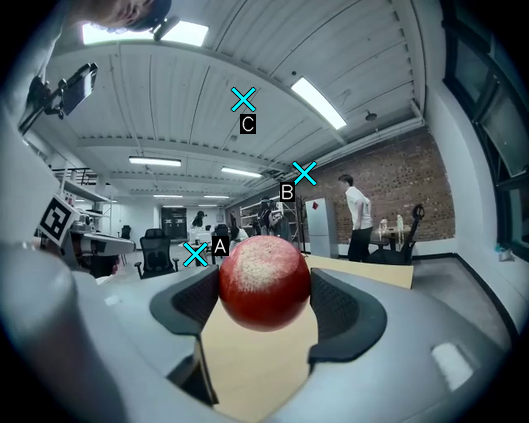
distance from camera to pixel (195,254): 8 feet
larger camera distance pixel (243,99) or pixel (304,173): pixel (304,173)
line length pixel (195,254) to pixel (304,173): 12 feet
